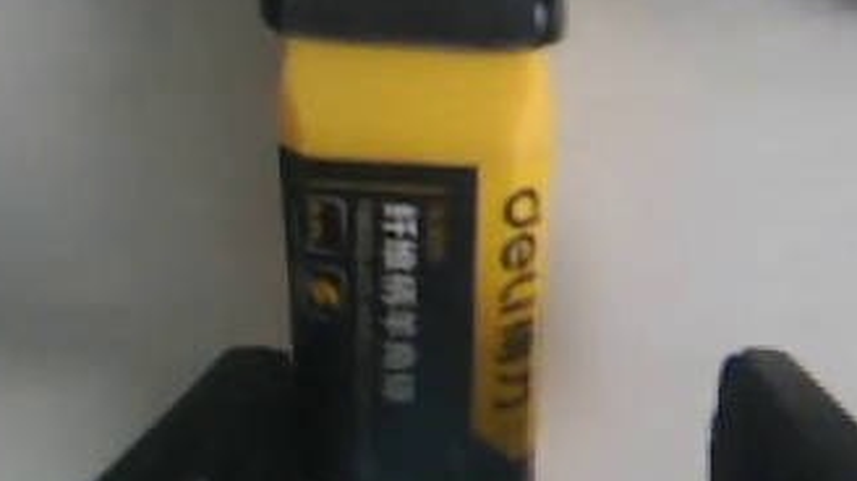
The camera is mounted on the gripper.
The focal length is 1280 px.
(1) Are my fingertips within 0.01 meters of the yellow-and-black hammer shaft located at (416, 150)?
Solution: no
